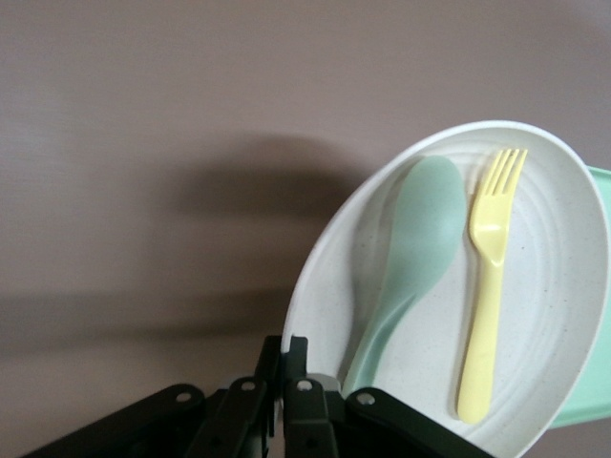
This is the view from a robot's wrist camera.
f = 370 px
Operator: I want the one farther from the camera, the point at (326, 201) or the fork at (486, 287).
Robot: The point at (326, 201) is further away.
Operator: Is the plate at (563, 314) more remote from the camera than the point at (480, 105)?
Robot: no
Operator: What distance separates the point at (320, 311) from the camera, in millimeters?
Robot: The point at (320, 311) sits about 172 millimeters away.
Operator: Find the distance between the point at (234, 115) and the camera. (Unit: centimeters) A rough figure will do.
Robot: Maybe 22 centimeters.
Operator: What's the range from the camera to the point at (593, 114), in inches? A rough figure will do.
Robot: 14 inches or so.
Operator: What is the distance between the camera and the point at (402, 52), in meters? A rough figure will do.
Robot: The point at (402, 52) sits about 0.26 meters away.
